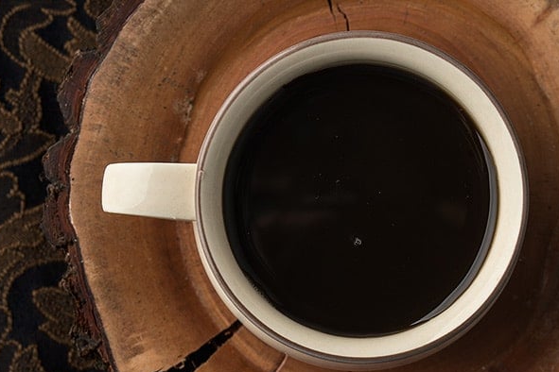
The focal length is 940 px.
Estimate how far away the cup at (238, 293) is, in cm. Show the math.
Edge pixels: (101, 200), (527, 200)
Actual span ~ 12.6 cm
Apparent span = 527 - 101 = 426 px
Depth = focal length * actual span / apparent span = 940 * 12.6 / 426 = 27.8 cm
